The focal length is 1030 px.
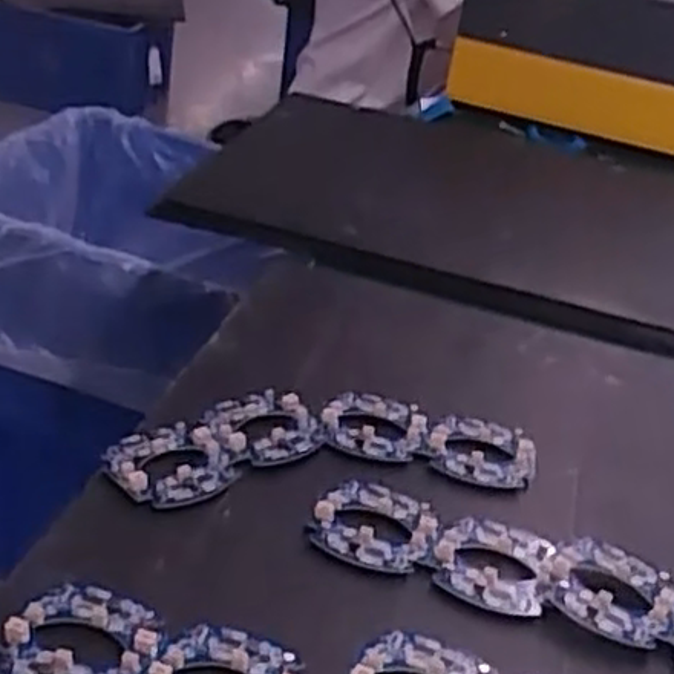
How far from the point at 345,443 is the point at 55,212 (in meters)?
0.95

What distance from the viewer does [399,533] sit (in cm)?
53.3

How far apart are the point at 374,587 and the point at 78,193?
106.1 centimetres

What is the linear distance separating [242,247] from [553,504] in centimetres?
94.1

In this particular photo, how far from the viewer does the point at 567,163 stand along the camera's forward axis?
3.813ft

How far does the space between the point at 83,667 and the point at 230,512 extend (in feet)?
0.43

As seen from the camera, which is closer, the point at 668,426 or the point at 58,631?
the point at 58,631

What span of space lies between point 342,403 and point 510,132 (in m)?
0.69

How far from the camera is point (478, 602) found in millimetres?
496

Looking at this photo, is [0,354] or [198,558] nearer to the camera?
[198,558]

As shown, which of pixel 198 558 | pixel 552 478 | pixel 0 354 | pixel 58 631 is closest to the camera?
pixel 58 631

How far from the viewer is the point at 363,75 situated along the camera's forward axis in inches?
66.83

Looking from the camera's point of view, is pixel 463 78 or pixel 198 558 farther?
pixel 463 78

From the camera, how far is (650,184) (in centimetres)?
113.2

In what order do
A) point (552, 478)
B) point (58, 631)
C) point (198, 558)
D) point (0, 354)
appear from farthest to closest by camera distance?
point (0, 354)
point (552, 478)
point (198, 558)
point (58, 631)

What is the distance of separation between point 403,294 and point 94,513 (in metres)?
0.35

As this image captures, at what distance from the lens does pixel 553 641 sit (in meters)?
0.48

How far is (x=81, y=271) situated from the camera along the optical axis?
1133mm

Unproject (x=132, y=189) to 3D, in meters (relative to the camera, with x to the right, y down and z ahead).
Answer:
(-0.285, -0.205, 1.441)

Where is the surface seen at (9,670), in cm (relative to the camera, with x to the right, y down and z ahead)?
(-13.4, 13.7, 41.7)

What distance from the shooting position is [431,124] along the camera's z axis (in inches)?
46.99

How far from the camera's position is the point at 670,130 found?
3.889 feet

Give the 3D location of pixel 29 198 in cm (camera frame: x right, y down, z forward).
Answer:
(-41.8, -18.8, 140.7)
